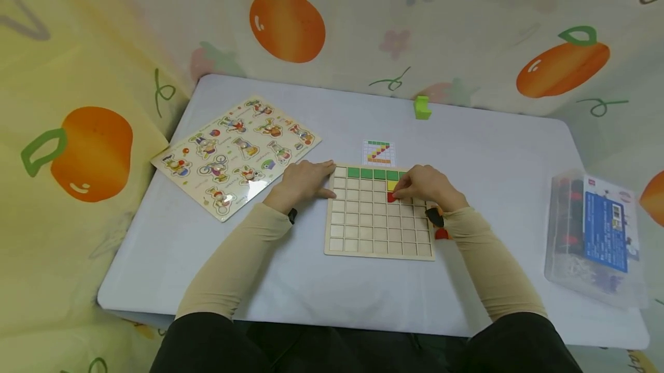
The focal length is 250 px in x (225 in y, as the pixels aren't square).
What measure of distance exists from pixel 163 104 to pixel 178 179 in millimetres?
201

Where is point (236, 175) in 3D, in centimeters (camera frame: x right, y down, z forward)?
(-21.5, -2.6, 53.1)

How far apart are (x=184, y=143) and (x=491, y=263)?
0.636 meters

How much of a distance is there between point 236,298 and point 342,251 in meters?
0.206

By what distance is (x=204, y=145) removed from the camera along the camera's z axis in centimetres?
55.5

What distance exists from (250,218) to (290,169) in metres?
0.134

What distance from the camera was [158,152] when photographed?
1.748ft

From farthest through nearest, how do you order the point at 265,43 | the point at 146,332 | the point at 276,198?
the point at 265,43, the point at 146,332, the point at 276,198

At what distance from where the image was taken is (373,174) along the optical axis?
56.8cm

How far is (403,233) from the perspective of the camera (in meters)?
0.513

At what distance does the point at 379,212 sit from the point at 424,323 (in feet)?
0.769

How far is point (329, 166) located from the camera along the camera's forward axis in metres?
0.550

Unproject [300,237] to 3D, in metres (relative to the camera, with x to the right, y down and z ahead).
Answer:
(-0.075, 0.112, 0.490)

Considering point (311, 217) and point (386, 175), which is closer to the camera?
point (311, 217)

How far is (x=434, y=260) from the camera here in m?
0.504

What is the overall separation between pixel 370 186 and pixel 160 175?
44.3 centimetres

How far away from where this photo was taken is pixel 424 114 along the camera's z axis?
0.642 metres

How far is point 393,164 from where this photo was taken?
0.591 metres

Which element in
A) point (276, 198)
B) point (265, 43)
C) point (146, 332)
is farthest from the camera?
point (265, 43)

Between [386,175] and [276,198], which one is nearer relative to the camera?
[276,198]

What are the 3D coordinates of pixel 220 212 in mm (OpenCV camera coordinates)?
(-233, 58, 493)

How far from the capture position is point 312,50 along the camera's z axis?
22.18 inches
